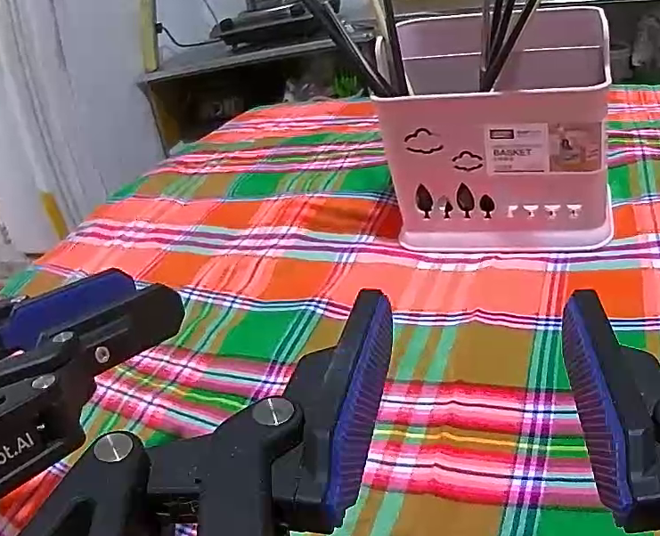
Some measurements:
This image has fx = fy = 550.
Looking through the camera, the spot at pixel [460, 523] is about 19.8 centimetres away.
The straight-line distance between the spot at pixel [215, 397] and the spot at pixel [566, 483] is 18.4 centimetres.
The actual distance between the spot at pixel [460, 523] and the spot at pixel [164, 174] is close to 51.4 centimetres.
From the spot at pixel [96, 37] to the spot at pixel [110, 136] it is 28.2 centimetres.
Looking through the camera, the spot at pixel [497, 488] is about 20.6 centimetres away.
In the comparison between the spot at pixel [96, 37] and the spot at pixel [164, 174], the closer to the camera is the spot at pixel [164, 174].
